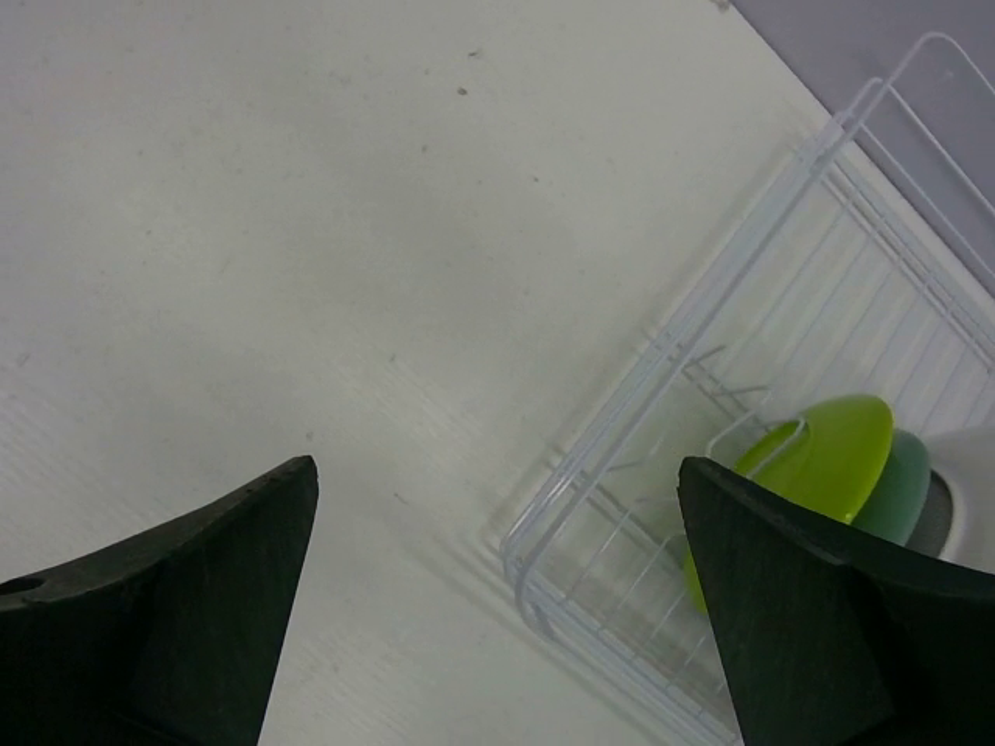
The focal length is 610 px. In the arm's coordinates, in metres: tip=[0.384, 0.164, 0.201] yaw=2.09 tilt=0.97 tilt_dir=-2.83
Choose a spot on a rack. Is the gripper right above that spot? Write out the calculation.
Rack: at (834, 294)
Spot straight below the gripper: (393, 455)
Error right in the image ~ 0.319 m
Error up in the image ~ 0.113 m
Image right, in the arm's axes = (cos(yaw), sin(yaw)) = (cos(2.09), sin(2.09)) = (-0.496, 0.868)
Image up, in the arm's axes = (-sin(yaw), cos(yaw)) = (-0.868, -0.496)
Move = error right * image right + error up * image up = 0.319 * (-0.496, 0.868) + 0.113 * (-0.868, -0.496) = (-0.256, 0.221) m
Goal = tip + move = (0.384, 0.164) + (-0.256, 0.221) = (0.128, 0.385) m
Length of the move = sqrt((-0.256)**2 + 0.221**2) = 0.338 m
Lined up (within 0.02 m)? 0.338 >= 0.02, so no
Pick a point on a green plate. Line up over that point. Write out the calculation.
Green plate: at (827, 473)
Spot straight below the gripper: (393, 455)
Error right in the image ~ 0.185 m
Error up in the image ~ -0.009 m
Image right, in the arm's axes = (cos(yaw), sin(yaw)) = (cos(2.09), sin(2.09)) = (-0.496, 0.868)
Image up, in the arm's axes = (-sin(yaw), cos(yaw)) = (-0.868, -0.496)
Move = error right * image right + error up * image up = 0.185 * (-0.496, 0.868) + (-0.009) * (-0.868, -0.496) = (-0.084, 0.165) m
Goal = tip + move = (0.384, 0.164) + (-0.084, 0.165) = (0.300, 0.329) m
Length of the move = sqrt((-0.084)**2 + 0.165**2) = 0.185 m
Already lined up (within 0.02 m)? 0.185 >= 0.02, so no
